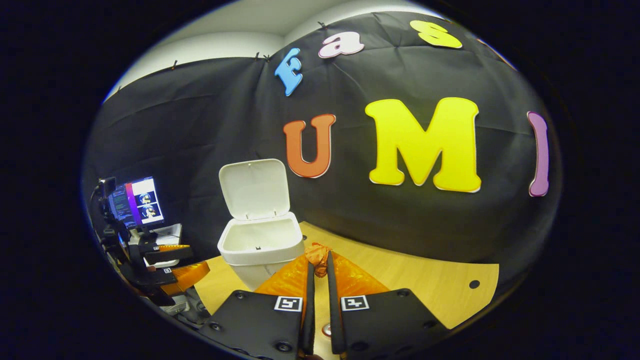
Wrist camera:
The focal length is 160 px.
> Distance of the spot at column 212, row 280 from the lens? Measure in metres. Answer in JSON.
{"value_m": 0.422}
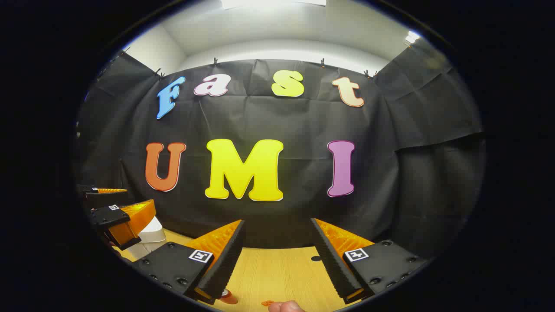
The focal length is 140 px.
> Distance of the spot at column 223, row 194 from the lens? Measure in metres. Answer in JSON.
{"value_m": 0.557}
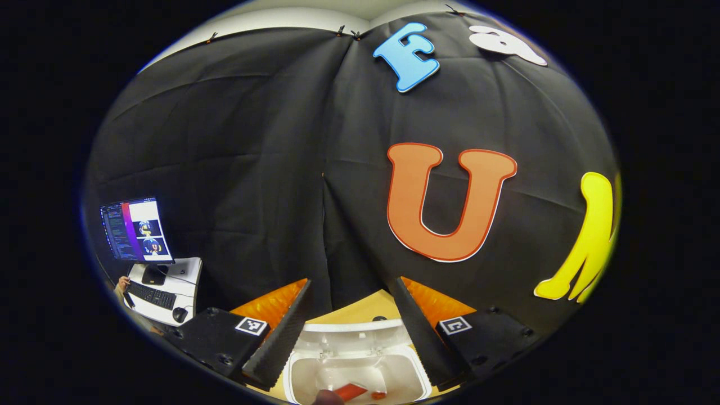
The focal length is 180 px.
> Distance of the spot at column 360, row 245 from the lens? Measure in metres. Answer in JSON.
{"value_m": 0.604}
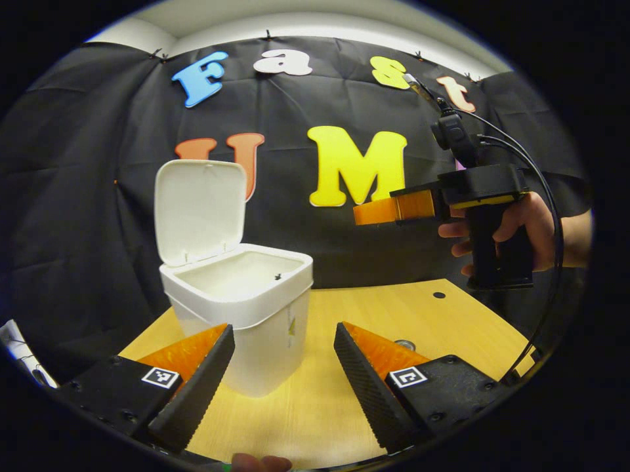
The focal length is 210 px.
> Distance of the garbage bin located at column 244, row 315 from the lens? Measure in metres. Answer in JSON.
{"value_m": 0.204}
